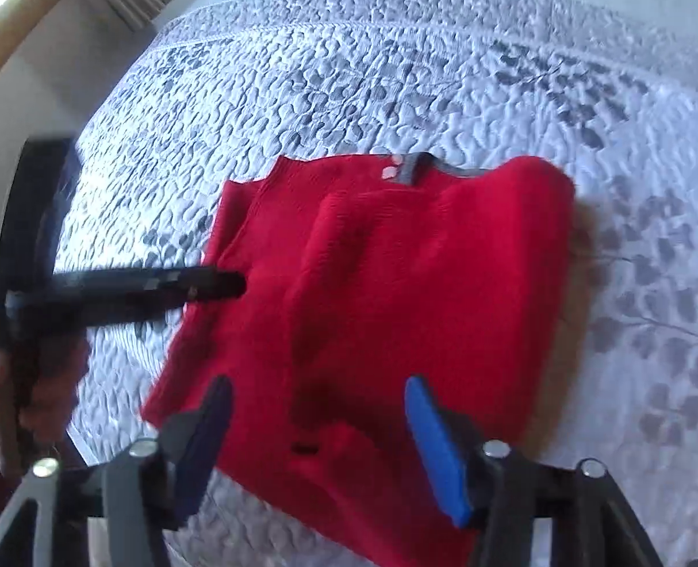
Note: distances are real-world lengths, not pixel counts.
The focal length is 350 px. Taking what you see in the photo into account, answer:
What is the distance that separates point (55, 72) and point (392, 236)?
4.356 feet

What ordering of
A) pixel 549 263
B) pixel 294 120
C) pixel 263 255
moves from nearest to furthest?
pixel 549 263 < pixel 263 255 < pixel 294 120

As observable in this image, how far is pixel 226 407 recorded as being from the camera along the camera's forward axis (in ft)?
0.360

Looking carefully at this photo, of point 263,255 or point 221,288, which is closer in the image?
point 221,288

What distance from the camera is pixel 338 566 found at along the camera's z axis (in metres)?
0.191

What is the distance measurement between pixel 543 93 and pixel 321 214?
10.34 inches

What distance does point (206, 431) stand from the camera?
9.0 cm

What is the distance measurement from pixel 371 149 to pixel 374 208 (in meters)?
0.103

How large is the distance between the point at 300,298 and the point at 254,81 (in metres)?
0.349

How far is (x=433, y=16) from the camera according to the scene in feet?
1.190

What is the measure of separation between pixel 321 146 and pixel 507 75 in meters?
0.219

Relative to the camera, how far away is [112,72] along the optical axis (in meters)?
0.892

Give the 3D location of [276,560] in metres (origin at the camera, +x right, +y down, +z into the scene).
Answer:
(-0.051, 0.212, 0.205)

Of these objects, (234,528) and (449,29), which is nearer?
(234,528)

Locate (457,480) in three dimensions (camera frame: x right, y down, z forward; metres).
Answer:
(0.027, 0.047, 0.072)

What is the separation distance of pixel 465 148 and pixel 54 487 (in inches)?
13.44

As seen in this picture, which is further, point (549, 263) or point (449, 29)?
point (449, 29)

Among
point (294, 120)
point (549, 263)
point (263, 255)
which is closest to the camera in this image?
point (549, 263)

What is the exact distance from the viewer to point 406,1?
389 mm

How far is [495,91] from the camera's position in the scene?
301mm

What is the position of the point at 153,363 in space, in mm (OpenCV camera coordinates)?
(-188, 77, 298)

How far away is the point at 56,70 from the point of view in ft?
2.368

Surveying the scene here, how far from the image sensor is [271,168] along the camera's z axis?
12.78 inches
